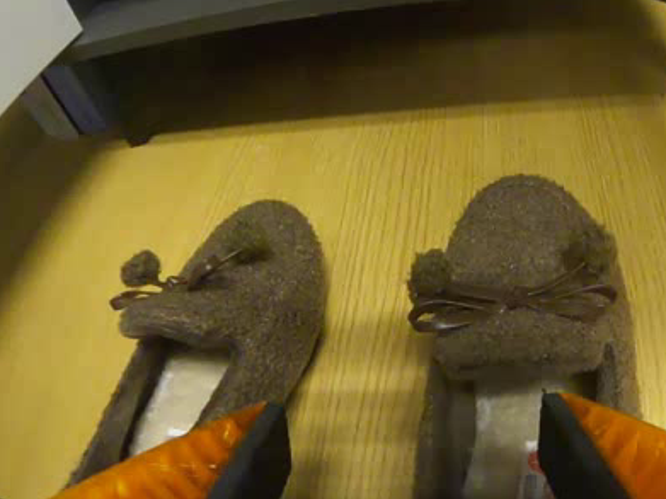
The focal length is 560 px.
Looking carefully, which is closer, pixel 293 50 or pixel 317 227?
pixel 317 227

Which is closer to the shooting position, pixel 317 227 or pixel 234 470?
pixel 234 470

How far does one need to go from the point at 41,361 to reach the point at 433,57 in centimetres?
40.6

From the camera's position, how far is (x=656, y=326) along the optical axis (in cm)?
23.3

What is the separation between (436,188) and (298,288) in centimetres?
12.3

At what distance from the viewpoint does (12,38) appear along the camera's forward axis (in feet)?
0.938

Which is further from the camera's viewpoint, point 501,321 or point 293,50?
point 293,50

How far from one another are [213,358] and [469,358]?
0.123 metres

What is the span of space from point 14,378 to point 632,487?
0.369 metres

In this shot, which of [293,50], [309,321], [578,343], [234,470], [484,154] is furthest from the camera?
[293,50]

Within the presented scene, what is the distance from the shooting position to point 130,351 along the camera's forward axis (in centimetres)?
31.6

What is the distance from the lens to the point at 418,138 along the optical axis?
1.201 ft

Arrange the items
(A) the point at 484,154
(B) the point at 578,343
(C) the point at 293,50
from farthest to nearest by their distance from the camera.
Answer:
(C) the point at 293,50 > (A) the point at 484,154 > (B) the point at 578,343

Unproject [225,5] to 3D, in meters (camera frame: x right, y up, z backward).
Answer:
(-0.071, 0.169, -0.305)

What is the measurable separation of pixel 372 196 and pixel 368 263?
5.7 centimetres

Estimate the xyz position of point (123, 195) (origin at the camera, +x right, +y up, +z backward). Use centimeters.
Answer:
(-17.1, 4.5, -41.8)

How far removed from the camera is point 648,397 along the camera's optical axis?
21.4 cm

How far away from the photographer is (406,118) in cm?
38.3

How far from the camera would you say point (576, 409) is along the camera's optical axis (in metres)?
0.134

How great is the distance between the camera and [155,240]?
1.227ft

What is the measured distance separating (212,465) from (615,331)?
0.147 m

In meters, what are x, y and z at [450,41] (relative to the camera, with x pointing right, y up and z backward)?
(0.100, 0.203, -0.432)

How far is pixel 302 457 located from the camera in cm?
25.1
